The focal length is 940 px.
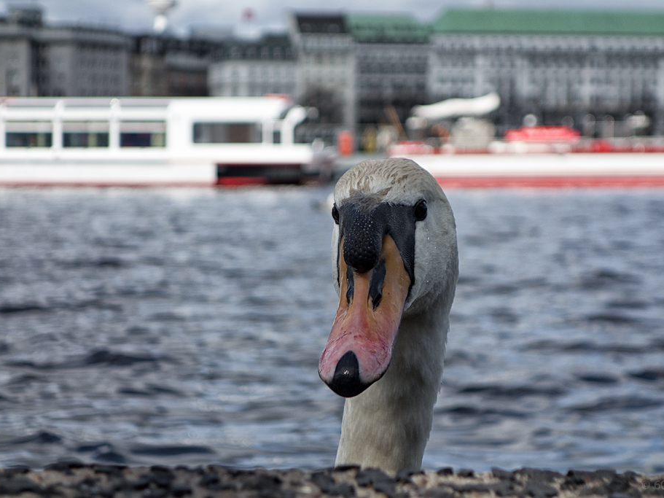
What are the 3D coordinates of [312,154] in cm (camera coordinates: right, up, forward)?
(-80, 384, 3795)

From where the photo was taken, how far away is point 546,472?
261 centimetres

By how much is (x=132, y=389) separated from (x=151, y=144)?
109 feet

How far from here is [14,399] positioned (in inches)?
252

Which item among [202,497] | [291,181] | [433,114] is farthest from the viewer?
[433,114]

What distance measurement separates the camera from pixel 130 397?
661 centimetres

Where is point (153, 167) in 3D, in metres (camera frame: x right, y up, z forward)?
(-7.17, 3.28, 37.73)

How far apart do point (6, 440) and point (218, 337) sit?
326 cm

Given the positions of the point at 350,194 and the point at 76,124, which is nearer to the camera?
the point at 350,194

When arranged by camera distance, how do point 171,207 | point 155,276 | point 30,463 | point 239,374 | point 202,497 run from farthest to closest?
1. point 171,207
2. point 155,276
3. point 239,374
4. point 30,463
5. point 202,497

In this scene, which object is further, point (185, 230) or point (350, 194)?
point (185, 230)

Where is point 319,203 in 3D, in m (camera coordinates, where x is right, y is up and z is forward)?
(-0.38, 1.37, 28.48)

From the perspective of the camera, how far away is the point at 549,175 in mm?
38693

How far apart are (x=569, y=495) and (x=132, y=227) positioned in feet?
61.0

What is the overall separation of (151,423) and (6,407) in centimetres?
101

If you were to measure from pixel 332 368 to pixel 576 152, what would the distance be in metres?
38.3

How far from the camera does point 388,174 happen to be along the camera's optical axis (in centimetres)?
283

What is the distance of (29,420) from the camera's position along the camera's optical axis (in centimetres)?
590

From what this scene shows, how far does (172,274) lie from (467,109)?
4004 centimetres

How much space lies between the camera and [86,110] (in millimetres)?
38704

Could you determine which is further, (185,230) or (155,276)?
(185,230)

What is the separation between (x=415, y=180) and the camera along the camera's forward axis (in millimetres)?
2854

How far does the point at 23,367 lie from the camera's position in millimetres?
7322
